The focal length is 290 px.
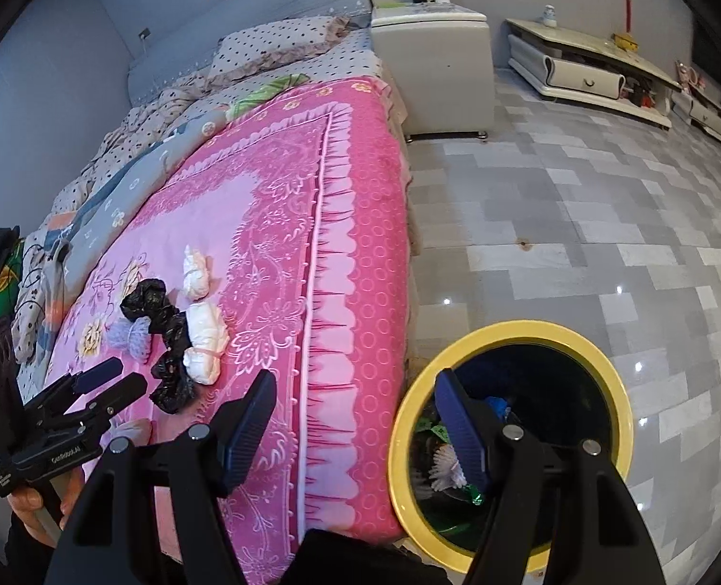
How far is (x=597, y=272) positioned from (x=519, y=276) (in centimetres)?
30.4

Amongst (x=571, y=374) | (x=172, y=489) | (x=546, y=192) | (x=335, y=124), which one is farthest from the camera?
(x=546, y=192)

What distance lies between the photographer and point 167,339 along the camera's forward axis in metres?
0.267

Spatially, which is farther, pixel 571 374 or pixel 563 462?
pixel 571 374

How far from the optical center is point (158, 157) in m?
0.660

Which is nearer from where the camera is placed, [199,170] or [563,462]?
[563,462]

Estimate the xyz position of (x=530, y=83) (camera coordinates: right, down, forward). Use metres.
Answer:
(1.105, -1.362, 1.295)

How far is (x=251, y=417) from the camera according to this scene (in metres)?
0.086

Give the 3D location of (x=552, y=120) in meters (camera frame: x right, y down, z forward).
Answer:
(1.054, -0.948, 1.151)

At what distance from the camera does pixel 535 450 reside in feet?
0.211

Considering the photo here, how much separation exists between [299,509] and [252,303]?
8.61 inches

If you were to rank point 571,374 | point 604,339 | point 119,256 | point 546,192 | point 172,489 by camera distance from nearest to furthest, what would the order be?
point 172,489 < point 571,374 < point 119,256 < point 604,339 < point 546,192

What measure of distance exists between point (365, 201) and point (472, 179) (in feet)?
2.817

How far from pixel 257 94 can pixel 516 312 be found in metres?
1.016

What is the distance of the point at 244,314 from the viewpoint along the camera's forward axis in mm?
310

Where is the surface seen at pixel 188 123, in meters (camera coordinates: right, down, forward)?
(-0.600, -0.598, 0.773)

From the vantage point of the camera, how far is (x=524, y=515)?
0.044 meters

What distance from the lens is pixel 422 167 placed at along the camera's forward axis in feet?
3.665

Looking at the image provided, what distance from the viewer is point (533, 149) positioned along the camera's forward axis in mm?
1057

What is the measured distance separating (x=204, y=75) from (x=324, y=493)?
6.643 feet

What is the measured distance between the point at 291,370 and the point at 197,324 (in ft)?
0.365

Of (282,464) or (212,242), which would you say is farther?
(212,242)

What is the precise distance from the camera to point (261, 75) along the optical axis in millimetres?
1165
